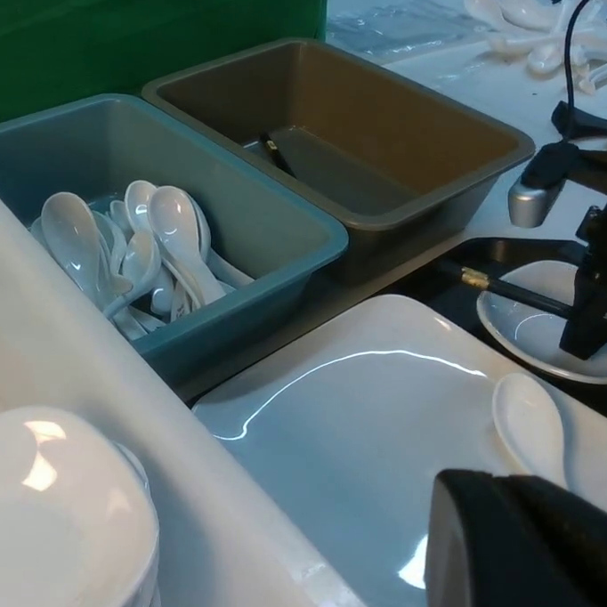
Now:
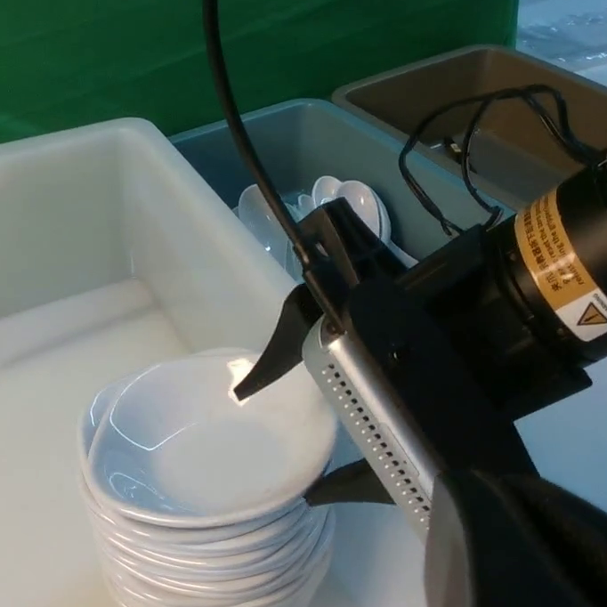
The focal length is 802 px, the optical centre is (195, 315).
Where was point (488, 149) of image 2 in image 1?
[303, 146]
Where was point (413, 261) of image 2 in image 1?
[234, 273]
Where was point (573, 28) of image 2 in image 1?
[379, 21]
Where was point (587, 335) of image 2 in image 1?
moved
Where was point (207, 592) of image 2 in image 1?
out of view
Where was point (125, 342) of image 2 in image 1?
out of view
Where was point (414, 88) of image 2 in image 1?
[227, 82]
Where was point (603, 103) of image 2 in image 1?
[414, 100]
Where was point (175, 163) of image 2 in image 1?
out of view
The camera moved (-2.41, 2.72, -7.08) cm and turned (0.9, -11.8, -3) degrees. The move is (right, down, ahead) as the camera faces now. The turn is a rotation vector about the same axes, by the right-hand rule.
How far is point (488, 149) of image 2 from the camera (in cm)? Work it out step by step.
Same point in image 1: (303, 146)
Lens distortion: small
Without the rotation = (303, 146) rotated by (-0.9, 11.8, 3) degrees = (487, 161)
Disparity in y = 161 - 149 = 12 px
Pixels from centre = 161 - 315 = -154 px
Depth = (focal length × move down - pixels from centre × move ahead) / disparity = (802 × 2.72 - (-154) × (-7.08)) / 12 = (2181.44 - 1090.32) / 12 = 1091.12 / 12 = 90.9 cm
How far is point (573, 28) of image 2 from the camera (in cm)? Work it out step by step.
Same point in image 1: (379, 21)
Lens distortion: small
Without the rotation = (379, 21) rotated by (-0.9, 11.8, 3) degrees = (579, 29)
Disparity in x = 579 - 573 = 6 px, too small to triangulate
Depth ≈ 113.3 cm
